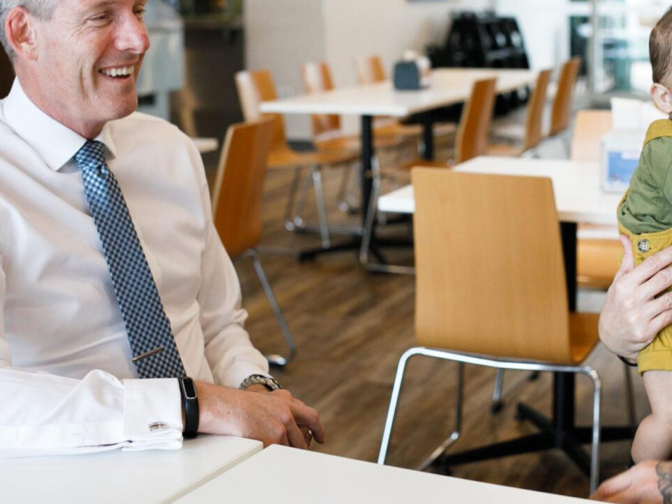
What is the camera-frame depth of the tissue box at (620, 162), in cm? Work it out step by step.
Edge pixels: (624, 129), (614, 193)
True span across the view ≈ 17.9 cm
Apparent span = √((624 − 614)² + (193 − 129)²) = 65 px
Focal length ≈ 1040 px
Depth = focal length × true span ÷ apparent span = 1040 × 17.9 ÷ 65 = 286.4 cm
